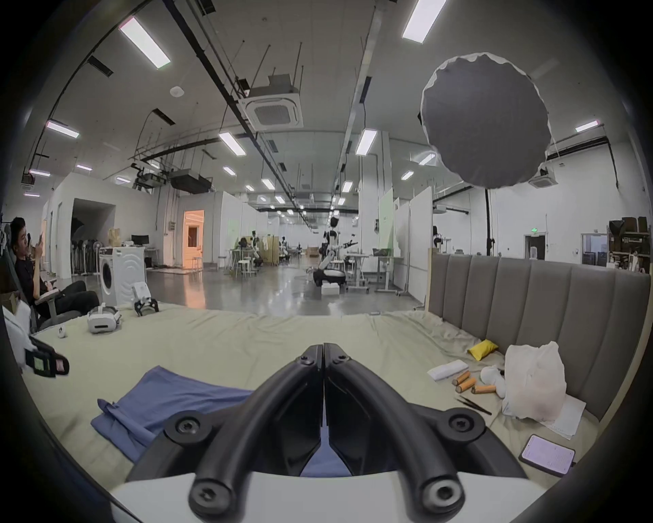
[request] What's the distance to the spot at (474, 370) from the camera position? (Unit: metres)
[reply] Around 0.42 meters.
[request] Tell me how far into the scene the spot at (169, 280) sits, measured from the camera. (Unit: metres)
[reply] Roughly 4.02 meters.
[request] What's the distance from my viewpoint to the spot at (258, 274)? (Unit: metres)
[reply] Its depth is about 5.54 meters.
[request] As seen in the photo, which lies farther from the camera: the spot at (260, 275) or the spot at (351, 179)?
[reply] The spot at (351, 179) lies farther out.
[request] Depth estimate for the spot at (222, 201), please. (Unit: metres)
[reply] 6.24 meters.
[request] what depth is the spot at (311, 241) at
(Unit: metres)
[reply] I'd say 7.38 meters.
